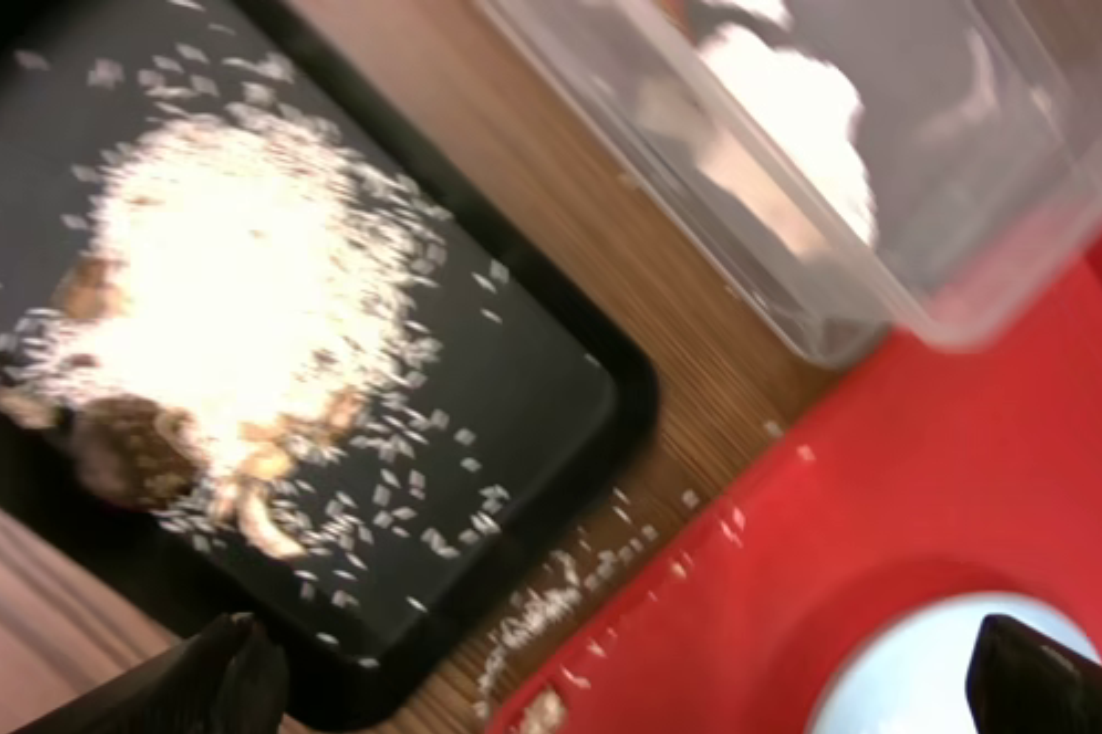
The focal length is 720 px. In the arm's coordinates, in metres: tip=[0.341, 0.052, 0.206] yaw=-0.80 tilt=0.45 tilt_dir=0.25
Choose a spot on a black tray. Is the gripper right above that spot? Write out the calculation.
Black tray: at (541, 383)
Spot straight below the gripper: (505, 441)
Error right in the picture ≈ 0.014 m
Error up in the picture ≈ 0.025 m
Picture right, in the arm's axes = (cos(yaw), sin(yaw)) = (cos(-0.80), sin(-0.80)) = (0.697, -0.717)
Picture up, in the arm's axes = (-sin(yaw), cos(yaw)) = (0.717, 0.697)
Move = error right × picture right + error up × picture up = 0.014 × (0.697, -0.717) + 0.025 × (0.717, 0.697) = (0.028, 0.007) m
Target = tip + move = (0.341, 0.052) + (0.028, 0.007) = (0.369, 0.059) m
Length of the move = √(0.028² + 0.007²) = 0.029 m
Lined up (within 0.02 m)? 0.029 ≥ 0.02, so no
